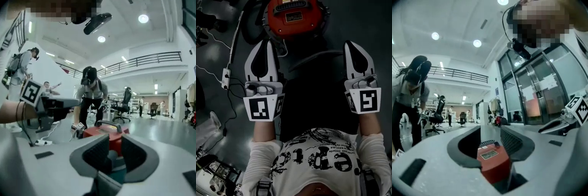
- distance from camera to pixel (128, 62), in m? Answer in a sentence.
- From the viewpoint of this photo, pixel (128, 62) is 3.9 metres away.
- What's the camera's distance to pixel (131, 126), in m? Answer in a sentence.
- Seen from the camera, pixel (131, 126) lies at a depth of 1.6 metres.
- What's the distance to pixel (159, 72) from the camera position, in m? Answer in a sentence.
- The distance from the camera to pixel (159, 72) comes out to 2.3 metres.
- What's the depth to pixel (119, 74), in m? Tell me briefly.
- The depth of pixel (119, 74) is 4.1 metres.
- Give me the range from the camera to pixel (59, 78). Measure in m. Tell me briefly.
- The photo places pixel (59, 78) at a depth of 3.9 metres.
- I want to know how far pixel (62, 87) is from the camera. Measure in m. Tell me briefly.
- The range from the camera to pixel (62, 87) is 4.1 metres.
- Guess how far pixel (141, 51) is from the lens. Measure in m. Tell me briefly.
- Pixel (141, 51) lies at roughly 3.3 metres from the camera.
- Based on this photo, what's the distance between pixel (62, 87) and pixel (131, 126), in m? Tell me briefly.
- The Euclidean distance from pixel (62, 87) to pixel (131, 126) measures 4.3 metres.
